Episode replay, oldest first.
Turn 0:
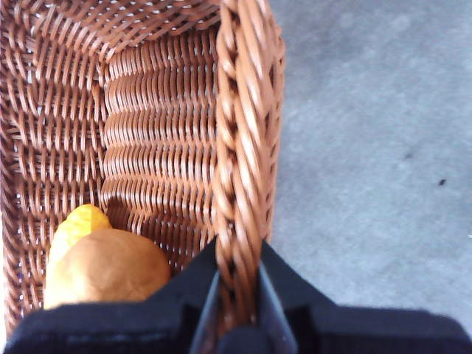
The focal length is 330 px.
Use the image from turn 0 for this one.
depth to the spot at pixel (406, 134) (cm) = 21.2
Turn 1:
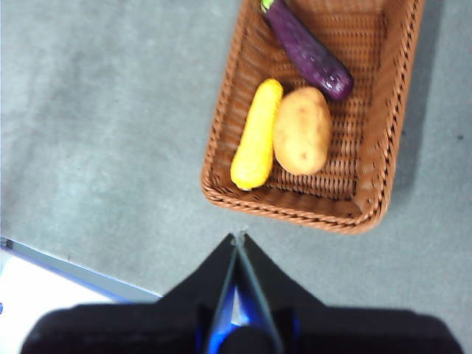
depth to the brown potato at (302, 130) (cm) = 33.2
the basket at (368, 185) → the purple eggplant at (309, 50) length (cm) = 15.8
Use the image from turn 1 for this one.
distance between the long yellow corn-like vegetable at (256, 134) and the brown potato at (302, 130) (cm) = 5.6
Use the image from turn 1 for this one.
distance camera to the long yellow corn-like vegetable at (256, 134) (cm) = 36.5
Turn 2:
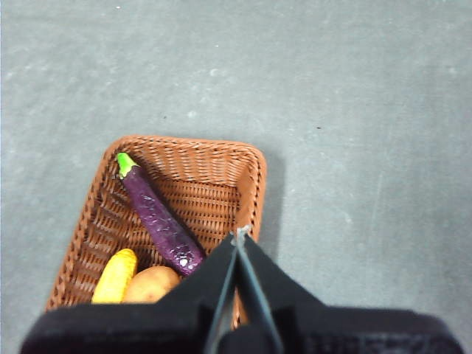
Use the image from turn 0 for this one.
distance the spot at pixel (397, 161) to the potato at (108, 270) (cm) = 18.2
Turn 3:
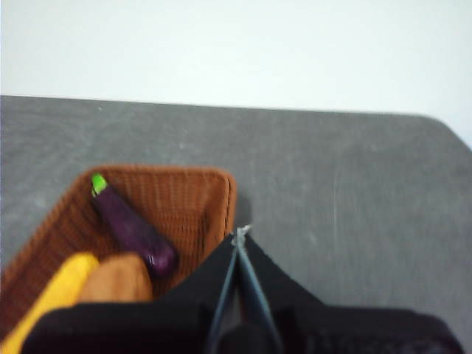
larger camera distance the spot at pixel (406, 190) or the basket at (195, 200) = spot at pixel (406, 190)
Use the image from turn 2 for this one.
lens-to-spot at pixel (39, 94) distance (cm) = 53.0
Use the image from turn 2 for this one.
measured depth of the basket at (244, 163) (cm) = 39.0
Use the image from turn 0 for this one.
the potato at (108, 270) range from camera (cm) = 16.1
